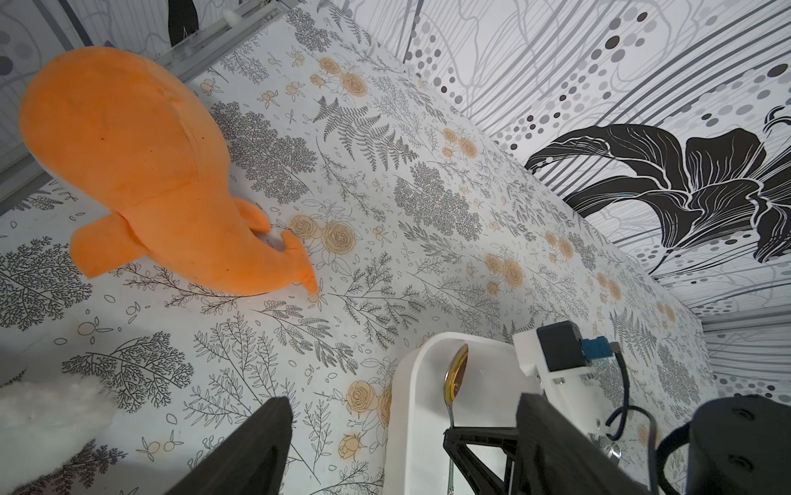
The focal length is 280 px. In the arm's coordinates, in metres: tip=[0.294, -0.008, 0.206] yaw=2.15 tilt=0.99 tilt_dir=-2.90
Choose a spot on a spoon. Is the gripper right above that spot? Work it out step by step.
Spoon: pixel (455, 377)
Spot straight below the gripper: (301, 396)
Offset right in the picture ≈ 0.131 m
Offset up in the picture ≈ 0.015 m
Picture right, in the arm's axes = (cos(yaw), sin(yaw)) = (cos(2.15), sin(2.15)) = (-0.547, 0.837)
Picture up, in the arm's axes = (-sin(yaw), cos(yaw)) = (-0.837, -0.547)
Move = offset right * picture right + offset up * picture up = 0.131 * (-0.547, 0.837) + 0.015 * (-0.837, -0.547) = (-0.084, 0.101) m
Target = tip + move = (0.294, -0.008) + (-0.084, 0.101) = (0.210, 0.093) m
Distance to move = sqrt((-0.084)^2 + 0.101^2) = 0.131 m
Lined up (within 0.02 m)? 0.131 >= 0.02, so no
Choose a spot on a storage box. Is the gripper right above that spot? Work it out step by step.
Storage box: pixel (399, 407)
Spot straight below the gripper: (301, 396)
Offset right in the picture ≈ 0.082 m
Offset up in the picture ≈ -0.008 m
Picture right, in the arm's axes = (cos(yaw), sin(yaw)) = (cos(2.15), sin(2.15)) = (-0.547, 0.837)
Picture up, in the arm's axes = (-sin(yaw), cos(yaw)) = (-0.837, -0.547)
Move = offset right * picture right + offset up * picture up = 0.082 * (-0.547, 0.837) + (-0.008) * (-0.837, -0.547) = (-0.038, 0.073) m
Target = tip + move = (0.294, -0.008) + (-0.038, 0.073) = (0.256, 0.065) m
Distance to move = sqrt((-0.038)^2 + 0.073^2) = 0.082 m
Lined up (within 0.02 m)? 0.082 >= 0.02, so no
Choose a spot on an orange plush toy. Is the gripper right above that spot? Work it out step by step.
Orange plush toy: pixel (141, 170)
Spot straight below the gripper: (301, 396)
Offset right in the picture ≈ -0.137 m
Offset up in the picture ≈ 0.131 m
Picture right, in the arm's axes = (cos(yaw), sin(yaw)) = (cos(2.15), sin(2.15)) = (-0.547, 0.837)
Picture up, in the arm's axes = (-sin(yaw), cos(yaw)) = (-0.837, -0.547)
Move = offset right * picture right + offset up * picture up = -0.137 * (-0.547, 0.837) + 0.131 * (-0.837, -0.547) = (-0.035, -0.186) m
Target = tip + move = (0.294, -0.008) + (-0.035, -0.186) = (0.259, -0.194) m
Distance to move = sqrt((-0.035)^2 + (-0.186)^2) = 0.189 m
Lined up (within 0.02 m)? 0.189 >= 0.02, so no
